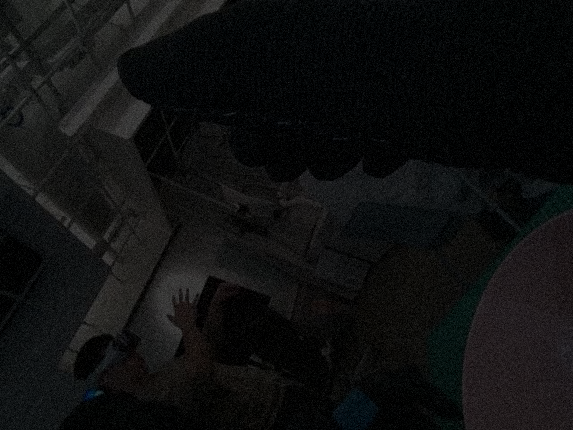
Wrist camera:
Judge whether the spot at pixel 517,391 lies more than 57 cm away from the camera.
no
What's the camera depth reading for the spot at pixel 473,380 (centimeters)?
27.6 cm
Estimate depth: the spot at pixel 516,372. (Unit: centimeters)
27.9 cm
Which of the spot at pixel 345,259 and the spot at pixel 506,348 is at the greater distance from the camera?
the spot at pixel 345,259
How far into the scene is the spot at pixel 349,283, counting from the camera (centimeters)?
429.8 cm
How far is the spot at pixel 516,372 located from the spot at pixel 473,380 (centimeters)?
3.6 cm
